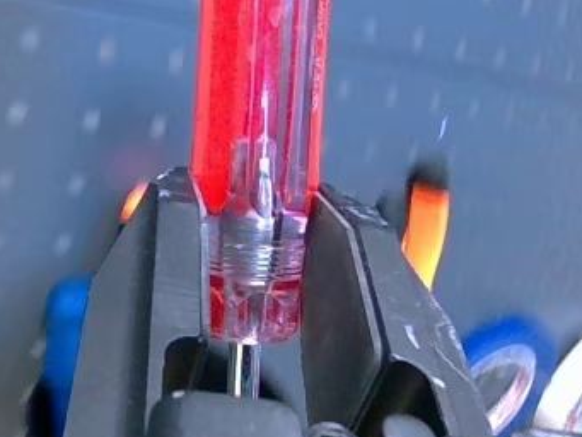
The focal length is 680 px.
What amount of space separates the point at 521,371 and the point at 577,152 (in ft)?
0.47

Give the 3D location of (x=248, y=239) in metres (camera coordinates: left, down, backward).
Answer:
(0.008, 0.004, -0.120)

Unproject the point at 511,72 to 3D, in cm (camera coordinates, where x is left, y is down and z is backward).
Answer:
(-9.3, -6.3, -29.8)

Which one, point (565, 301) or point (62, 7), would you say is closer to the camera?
point (62, 7)

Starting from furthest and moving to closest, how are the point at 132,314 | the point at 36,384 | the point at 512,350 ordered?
the point at 512,350 > the point at 36,384 > the point at 132,314

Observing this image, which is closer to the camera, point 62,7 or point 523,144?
point 62,7

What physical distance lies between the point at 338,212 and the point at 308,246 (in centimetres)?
1.0

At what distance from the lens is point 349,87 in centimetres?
26.0

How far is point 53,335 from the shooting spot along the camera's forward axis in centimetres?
24.3

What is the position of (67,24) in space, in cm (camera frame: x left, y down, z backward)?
(6.9, -5.9, -19.6)

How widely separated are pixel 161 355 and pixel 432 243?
0.26m

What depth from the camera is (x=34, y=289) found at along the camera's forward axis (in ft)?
0.78

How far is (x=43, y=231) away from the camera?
0.23m

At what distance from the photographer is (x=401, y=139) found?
0.29m

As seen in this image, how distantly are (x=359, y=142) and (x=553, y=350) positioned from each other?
0.768 ft

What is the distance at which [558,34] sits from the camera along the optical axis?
0.30 meters

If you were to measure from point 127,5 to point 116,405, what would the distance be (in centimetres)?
15.8

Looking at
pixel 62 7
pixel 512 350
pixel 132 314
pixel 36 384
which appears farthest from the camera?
pixel 512 350

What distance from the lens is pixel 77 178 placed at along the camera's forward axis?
22.4cm

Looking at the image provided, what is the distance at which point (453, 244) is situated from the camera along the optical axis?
0.34 m

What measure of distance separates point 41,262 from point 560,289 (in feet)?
0.97

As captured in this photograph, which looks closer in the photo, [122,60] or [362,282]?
[362,282]

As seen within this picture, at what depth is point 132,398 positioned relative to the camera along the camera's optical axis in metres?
0.07
